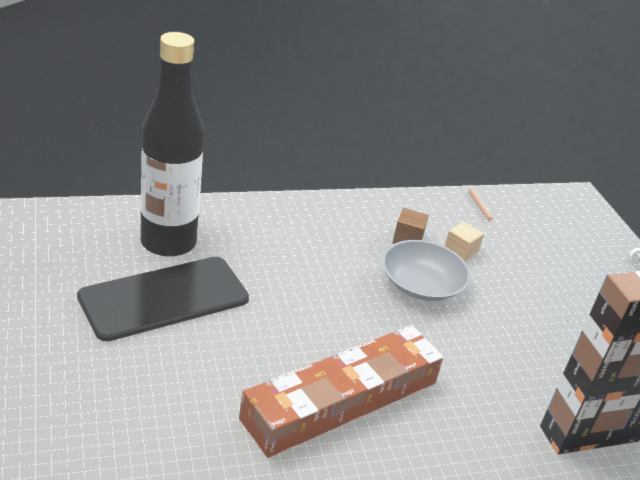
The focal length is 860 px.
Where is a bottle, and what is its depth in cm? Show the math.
Position in the image: (172, 155)
Edge pixels: (142, 143), (202, 145)
Span in pixels = √((202 − 142)² + (145 − 143)²) = 60 px
True span ≈ 5.8 cm
Depth = focal length × true span / span in pixels = 860 × 5.8 / 60 = 83.1 cm
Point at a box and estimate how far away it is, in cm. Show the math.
Position in the image: (338, 389)
Edge pixels: (246, 428), (431, 346)
Span in pixels = √((431 − 246)² + (428 − 346)²) = 202 px
True span ≈ 18.7 cm
Depth = focal length × true span / span in pixels = 860 × 18.7 / 202 = 79.6 cm
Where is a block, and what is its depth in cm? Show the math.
Position in the image: (410, 226)
Edge pixels: (407, 239), (415, 211)
Span in pixels = √((415 − 407)² + (239 − 211)²) = 29 px
True span ≈ 3.5 cm
Depth = focal length × true span / span in pixels = 860 × 3.5 / 29 = 103.8 cm
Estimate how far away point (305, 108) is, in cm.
277.2
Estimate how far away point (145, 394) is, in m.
0.744
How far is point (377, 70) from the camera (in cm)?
307.4
